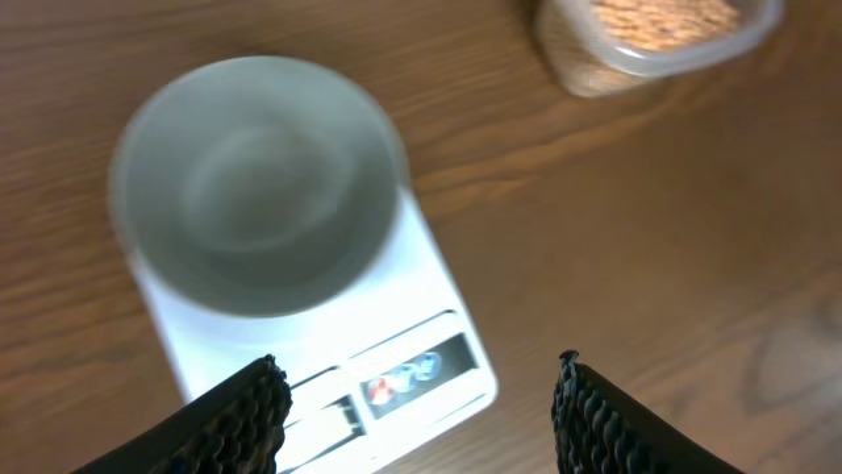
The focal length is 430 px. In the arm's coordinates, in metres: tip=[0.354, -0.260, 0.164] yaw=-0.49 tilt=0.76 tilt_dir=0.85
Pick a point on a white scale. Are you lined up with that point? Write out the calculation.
White scale: at (372, 410)
Going straight down, the gripper lands at: (364, 369)
Gap right in the picture ≈ 0.005 m
Gap up in the picture ≈ -0.021 m
Picture right, in the arm's axes = (cos(yaw), sin(yaw)) = (cos(-0.49), sin(-0.49)) = (0.882, -0.471)
Picture up, in the arm's axes = (-sin(yaw), cos(yaw)) = (0.471, 0.882)
Move = gap right × picture right + gap up × picture up = 0.005 × (0.882, -0.471) + (-0.021) × (0.471, 0.882) = (-0.005, -0.021) m
Goal = tip + move = (0.354, -0.260) + (-0.005, -0.021) = (0.349, -0.281) m
Length of the move = √((-0.005)² + (-0.021)²) = 0.022 m
Lined up (within 0.02 m)? 0.022 ≥ 0.02, so no
